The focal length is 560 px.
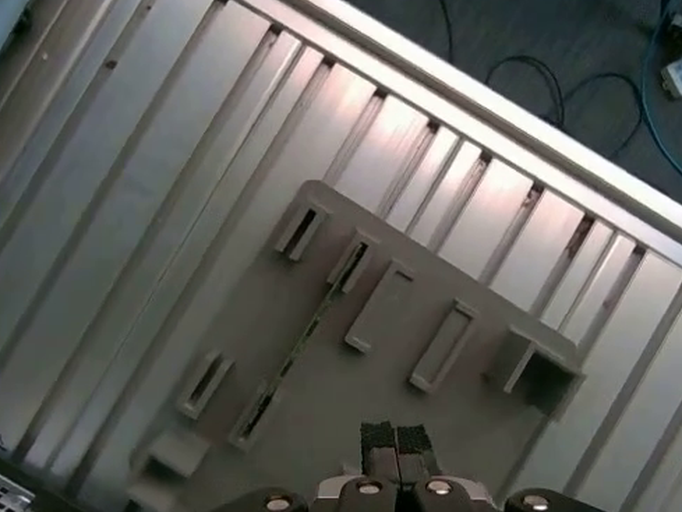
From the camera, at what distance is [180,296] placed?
1.163ft

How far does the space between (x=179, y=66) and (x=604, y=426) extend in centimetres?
36.2

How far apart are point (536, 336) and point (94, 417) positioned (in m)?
0.285

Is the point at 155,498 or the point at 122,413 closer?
the point at 155,498

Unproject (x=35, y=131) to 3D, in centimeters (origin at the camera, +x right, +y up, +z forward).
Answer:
(-19.4, 7.9, 35.0)

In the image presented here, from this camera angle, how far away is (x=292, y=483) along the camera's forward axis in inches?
13.86

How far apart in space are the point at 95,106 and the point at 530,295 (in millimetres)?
304

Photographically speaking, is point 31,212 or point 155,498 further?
point 31,212

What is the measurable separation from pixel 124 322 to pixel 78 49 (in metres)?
0.177

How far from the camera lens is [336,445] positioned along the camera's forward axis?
13.82 inches

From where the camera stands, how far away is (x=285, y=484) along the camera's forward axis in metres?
0.352

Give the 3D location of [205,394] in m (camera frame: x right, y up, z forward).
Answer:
(-0.078, -0.080, 0.325)

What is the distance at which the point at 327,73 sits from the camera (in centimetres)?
35.7

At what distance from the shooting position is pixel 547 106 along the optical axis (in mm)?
1175

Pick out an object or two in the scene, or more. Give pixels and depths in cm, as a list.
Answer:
- long rail [470,84]: 35.3 cm
- slatted metal desk [120,170]: 35.2 cm

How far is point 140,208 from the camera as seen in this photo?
0.352m

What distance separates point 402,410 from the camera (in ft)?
1.151
